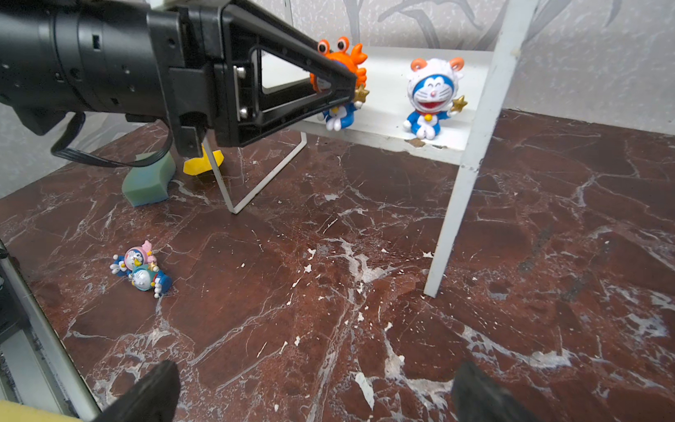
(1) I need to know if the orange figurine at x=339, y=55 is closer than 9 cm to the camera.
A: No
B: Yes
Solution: A
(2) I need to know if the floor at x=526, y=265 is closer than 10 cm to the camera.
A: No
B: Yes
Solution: A
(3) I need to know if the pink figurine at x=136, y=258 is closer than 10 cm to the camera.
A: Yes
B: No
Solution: B
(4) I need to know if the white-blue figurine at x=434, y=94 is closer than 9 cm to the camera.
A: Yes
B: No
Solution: B
